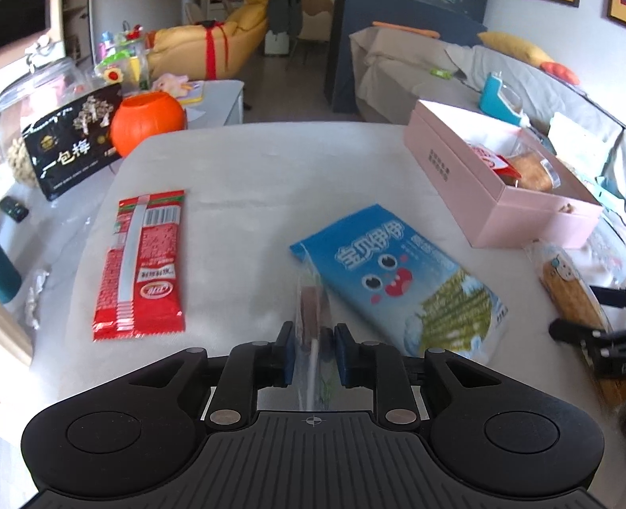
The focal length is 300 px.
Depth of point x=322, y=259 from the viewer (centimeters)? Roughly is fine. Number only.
20
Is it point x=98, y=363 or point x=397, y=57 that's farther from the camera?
point x=397, y=57
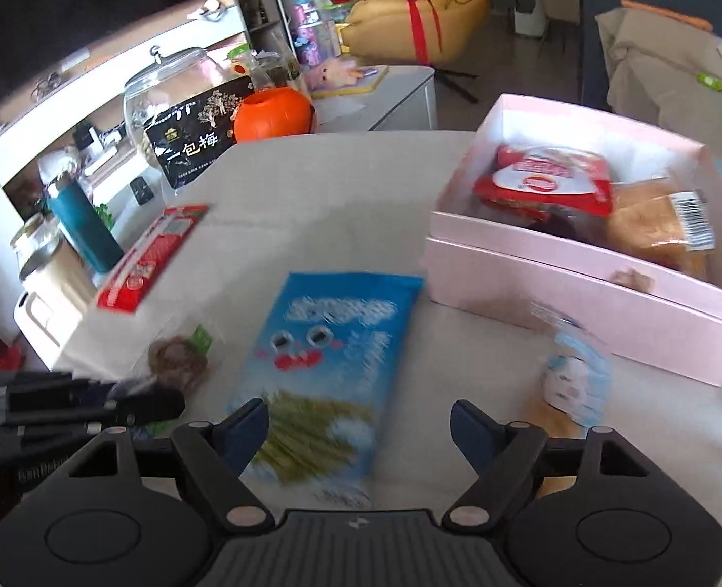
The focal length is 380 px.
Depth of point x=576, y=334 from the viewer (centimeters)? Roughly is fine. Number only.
17
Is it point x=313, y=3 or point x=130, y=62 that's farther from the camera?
point x=313, y=3
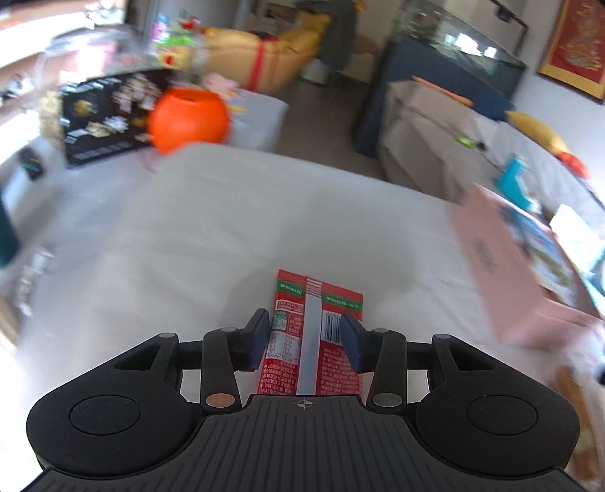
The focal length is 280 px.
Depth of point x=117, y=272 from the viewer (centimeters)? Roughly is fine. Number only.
16
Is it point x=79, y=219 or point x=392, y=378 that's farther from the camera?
point x=79, y=219
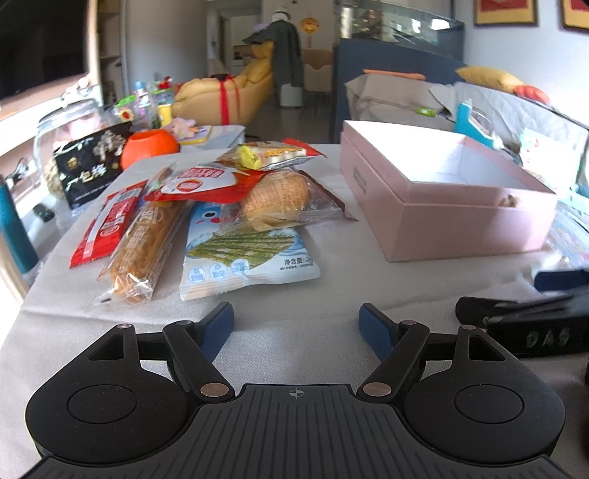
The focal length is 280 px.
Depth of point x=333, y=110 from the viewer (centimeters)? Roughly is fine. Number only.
189
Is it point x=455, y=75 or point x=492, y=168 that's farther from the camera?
point x=455, y=75
